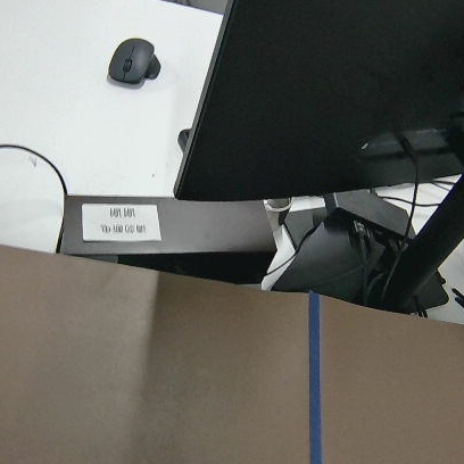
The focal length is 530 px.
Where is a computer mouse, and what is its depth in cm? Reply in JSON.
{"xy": [134, 63], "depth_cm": 80.5}
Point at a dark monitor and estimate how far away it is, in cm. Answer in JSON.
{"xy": [347, 55], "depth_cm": 39.9}
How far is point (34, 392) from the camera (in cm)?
39.3
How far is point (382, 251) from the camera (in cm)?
65.2
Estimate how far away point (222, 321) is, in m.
0.467
